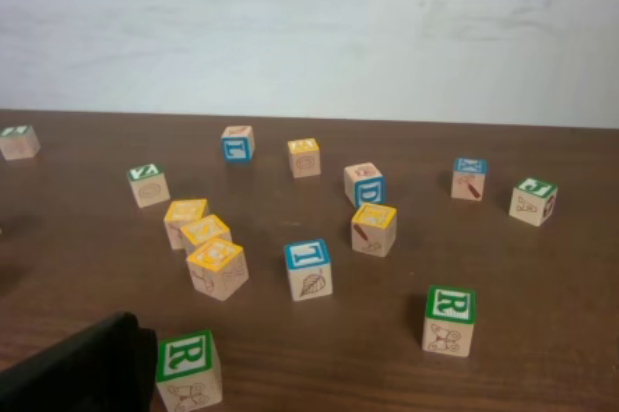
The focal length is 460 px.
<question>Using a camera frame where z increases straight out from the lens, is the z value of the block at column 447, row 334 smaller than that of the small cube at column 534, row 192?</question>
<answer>yes</answer>
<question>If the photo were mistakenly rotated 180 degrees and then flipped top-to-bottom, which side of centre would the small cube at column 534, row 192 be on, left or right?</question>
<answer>left</answer>
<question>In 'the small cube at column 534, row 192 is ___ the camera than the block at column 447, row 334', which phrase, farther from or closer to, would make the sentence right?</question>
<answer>farther from</answer>
